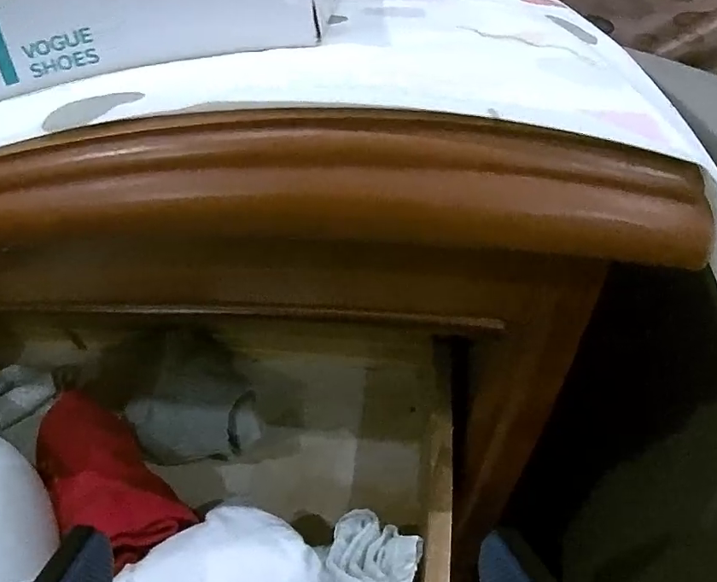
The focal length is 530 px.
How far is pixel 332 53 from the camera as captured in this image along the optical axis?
0.162 meters

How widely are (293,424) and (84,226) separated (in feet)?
0.674

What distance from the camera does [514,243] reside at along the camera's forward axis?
123mm

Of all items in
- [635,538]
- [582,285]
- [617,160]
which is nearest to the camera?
[617,160]

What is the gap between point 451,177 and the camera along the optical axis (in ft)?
0.391

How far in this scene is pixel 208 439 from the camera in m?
0.269

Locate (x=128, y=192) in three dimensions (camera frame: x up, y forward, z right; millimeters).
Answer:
(27, 123, -57)

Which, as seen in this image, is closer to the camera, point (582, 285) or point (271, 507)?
point (582, 285)

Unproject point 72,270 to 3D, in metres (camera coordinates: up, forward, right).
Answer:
(0.011, 0.174, -0.104)

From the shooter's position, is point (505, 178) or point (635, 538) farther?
point (635, 538)

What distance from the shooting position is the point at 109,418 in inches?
9.63

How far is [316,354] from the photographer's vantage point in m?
0.344

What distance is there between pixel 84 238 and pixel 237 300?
0.208 feet

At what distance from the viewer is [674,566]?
0.230 metres

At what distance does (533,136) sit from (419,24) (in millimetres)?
115

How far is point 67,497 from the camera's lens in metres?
0.197

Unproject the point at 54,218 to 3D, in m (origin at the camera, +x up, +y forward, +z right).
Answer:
(0.023, 0.125, -0.081)

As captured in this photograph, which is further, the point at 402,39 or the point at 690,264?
the point at 402,39

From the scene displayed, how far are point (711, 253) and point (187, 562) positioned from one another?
220 millimetres

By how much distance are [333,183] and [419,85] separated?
0.039m

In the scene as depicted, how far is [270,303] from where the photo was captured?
0.183 metres

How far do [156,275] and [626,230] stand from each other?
0.487ft

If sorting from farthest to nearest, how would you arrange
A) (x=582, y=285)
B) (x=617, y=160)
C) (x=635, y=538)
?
(x=635, y=538), (x=582, y=285), (x=617, y=160)
